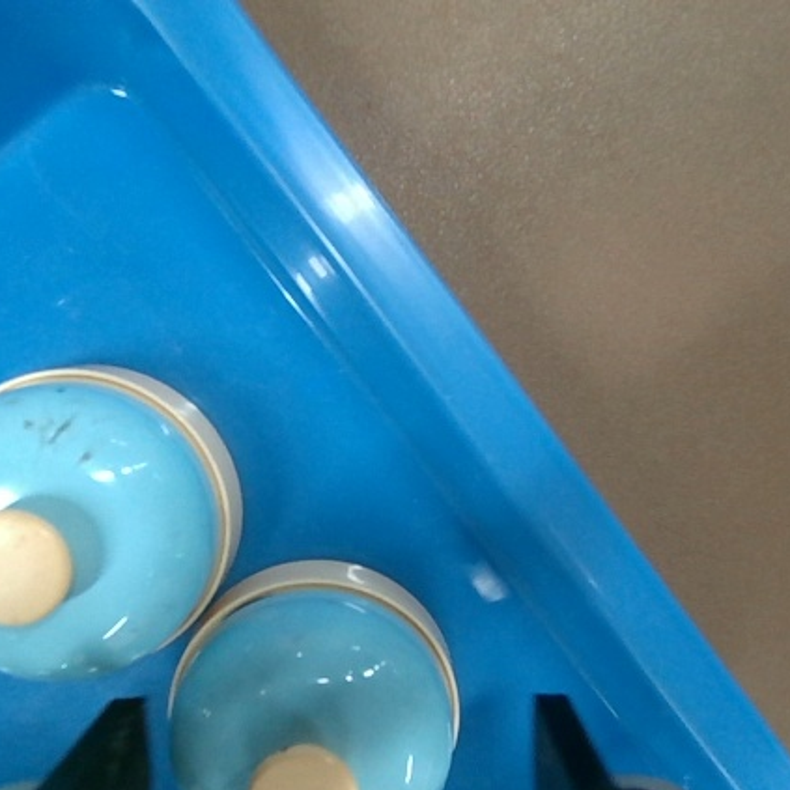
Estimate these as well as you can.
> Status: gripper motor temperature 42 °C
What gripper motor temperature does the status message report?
42 °C
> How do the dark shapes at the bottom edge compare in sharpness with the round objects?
They are blurrier
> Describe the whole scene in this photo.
A glossy blue tray lies diagonally across a plain brown surface. Two round, light blue objects with pale rims and cream-coloured knobs sit in it, looking like lidded pots. Dark, blurry gripper tips show along the bottom edge.
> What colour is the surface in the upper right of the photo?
Brown
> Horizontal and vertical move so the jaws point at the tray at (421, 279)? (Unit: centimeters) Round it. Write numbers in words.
two centimetres right, then nine centimetres up
